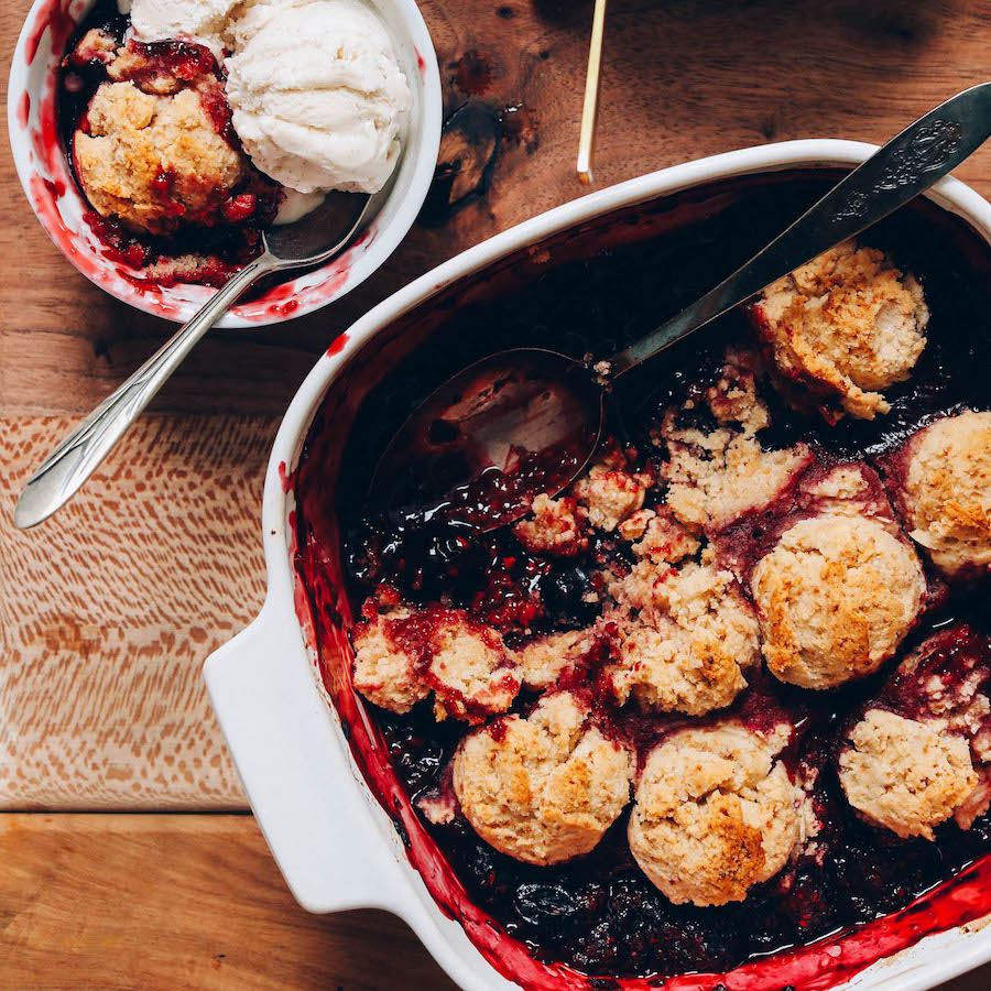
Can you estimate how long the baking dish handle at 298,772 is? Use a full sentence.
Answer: Physically, the baking dish handle at 298,772 is about 9.0 centimeters in length.
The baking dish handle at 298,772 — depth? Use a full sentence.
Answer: The baking dish handle at 298,772 has a depth from the camera of 45.7 centimeters.
